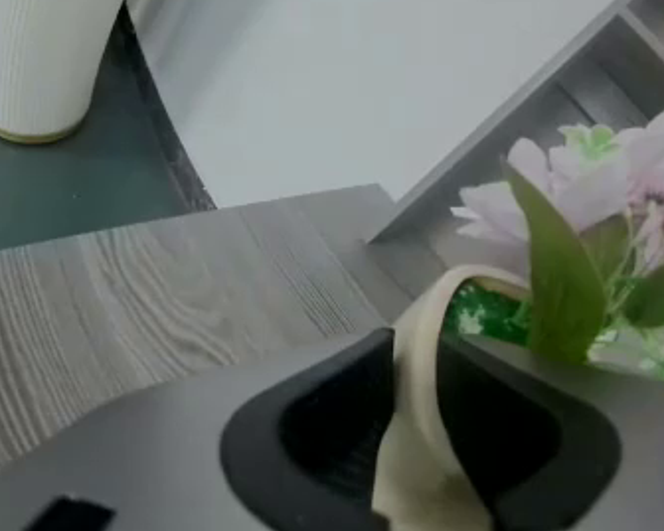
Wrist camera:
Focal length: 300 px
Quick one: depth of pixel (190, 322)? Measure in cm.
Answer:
16.9 cm
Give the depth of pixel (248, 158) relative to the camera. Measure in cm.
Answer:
57.7 cm
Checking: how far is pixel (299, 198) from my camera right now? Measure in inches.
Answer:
11.4 in
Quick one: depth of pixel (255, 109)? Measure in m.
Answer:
0.531 m
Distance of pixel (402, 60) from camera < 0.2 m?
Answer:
Nope
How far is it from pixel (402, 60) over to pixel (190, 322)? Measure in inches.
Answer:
16.2 in
